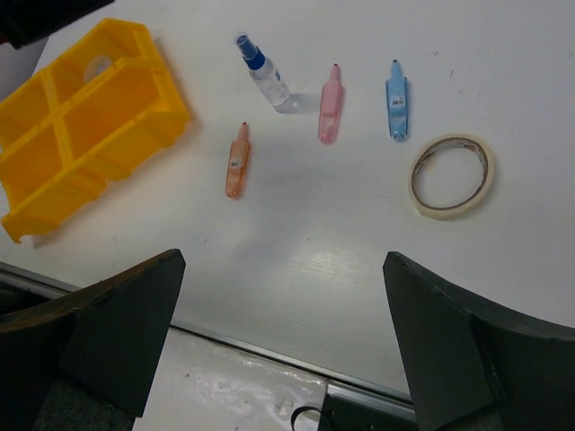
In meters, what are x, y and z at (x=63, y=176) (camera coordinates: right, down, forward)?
(-0.332, -0.052, 0.499)

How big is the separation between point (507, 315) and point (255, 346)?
1.223ft

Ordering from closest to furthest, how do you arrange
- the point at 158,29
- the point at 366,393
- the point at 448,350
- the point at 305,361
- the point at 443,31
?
the point at 448,350 < the point at 366,393 < the point at 305,361 < the point at 443,31 < the point at 158,29

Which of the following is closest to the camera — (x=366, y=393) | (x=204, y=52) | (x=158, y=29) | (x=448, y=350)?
(x=448, y=350)

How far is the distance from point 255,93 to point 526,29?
35.0 centimetres

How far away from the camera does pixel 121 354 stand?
99 mm

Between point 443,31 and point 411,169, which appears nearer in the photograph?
point 411,169

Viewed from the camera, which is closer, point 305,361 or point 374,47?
point 305,361

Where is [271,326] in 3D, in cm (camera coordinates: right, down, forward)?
(-2.8, 13.4, 41.5)

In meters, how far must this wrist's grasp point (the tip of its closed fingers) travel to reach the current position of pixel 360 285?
0.263

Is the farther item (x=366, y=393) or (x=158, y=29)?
(x=158, y=29)

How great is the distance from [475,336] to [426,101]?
0.406 meters

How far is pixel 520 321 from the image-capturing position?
75 millimetres

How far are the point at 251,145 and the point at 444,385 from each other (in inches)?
17.39

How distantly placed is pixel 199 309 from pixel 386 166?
0.968ft

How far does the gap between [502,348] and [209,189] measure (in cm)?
46.9

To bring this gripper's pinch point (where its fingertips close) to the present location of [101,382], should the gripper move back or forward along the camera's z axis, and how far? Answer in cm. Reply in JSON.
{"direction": "back", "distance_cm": 6.0}

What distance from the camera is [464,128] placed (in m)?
0.401

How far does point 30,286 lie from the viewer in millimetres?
563

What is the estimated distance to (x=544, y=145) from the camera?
1.204ft

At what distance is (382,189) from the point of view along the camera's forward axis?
414mm

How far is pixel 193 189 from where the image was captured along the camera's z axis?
510 mm

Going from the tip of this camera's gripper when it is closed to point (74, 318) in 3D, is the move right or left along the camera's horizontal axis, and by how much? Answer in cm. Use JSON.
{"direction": "left", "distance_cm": 4.4}

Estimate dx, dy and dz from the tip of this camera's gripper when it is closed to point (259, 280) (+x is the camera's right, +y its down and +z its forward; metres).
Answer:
(-0.039, 0.064, 0.287)

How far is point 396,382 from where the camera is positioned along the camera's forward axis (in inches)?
13.97

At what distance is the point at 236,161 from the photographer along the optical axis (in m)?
0.481

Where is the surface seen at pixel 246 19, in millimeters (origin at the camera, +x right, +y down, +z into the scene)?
(-80, -316, 571)
